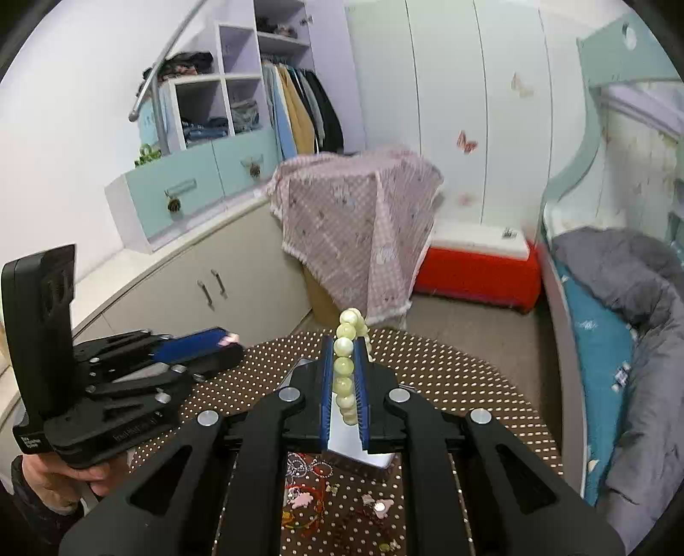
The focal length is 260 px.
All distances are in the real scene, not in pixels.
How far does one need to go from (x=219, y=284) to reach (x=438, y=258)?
1.062 m

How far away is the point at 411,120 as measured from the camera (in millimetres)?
1290

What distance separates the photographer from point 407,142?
1.377 m

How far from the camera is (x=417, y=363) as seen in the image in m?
0.346

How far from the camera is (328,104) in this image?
4.102ft

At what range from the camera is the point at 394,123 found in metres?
1.340

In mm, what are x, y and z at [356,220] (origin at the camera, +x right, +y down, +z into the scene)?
(61, -220, 981)

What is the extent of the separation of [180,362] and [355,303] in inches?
41.22

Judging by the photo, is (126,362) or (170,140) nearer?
(126,362)

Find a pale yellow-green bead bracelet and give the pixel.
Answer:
(344,370)

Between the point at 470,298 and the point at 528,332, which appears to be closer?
the point at 528,332

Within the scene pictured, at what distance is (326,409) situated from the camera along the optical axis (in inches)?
2.93

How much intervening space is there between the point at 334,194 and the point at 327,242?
0.699ft

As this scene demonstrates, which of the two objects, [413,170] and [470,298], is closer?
[413,170]

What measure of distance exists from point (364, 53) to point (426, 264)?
4.333 ft

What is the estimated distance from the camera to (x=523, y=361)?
1014mm

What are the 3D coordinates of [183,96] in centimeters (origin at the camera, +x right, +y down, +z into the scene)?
(-64.8, -75.2, 75.0)

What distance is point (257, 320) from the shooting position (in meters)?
1.100
